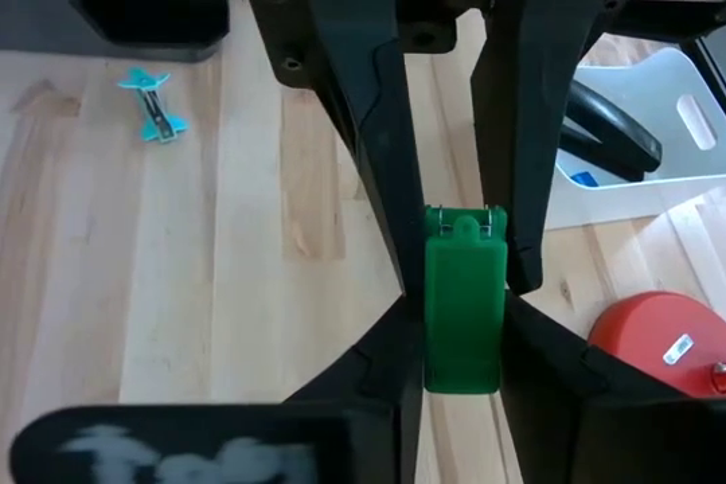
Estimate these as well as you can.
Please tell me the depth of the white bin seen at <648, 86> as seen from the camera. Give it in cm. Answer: 41.1 cm
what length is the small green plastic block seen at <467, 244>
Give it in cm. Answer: 4.0 cm
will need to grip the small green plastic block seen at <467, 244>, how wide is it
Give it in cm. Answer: 1.6 cm
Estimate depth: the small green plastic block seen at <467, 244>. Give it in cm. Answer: 8.9 cm
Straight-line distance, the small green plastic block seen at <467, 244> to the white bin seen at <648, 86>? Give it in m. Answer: 0.408 m
